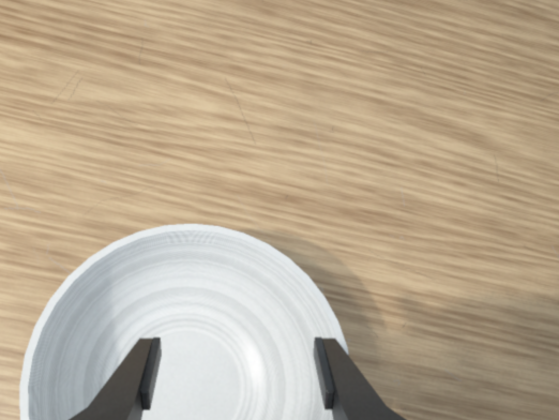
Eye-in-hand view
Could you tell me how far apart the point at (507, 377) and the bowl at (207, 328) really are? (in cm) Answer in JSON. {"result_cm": 16.9}
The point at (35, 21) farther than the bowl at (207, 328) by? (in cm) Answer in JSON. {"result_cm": 4.5}
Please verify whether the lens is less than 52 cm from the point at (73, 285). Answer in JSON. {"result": true}
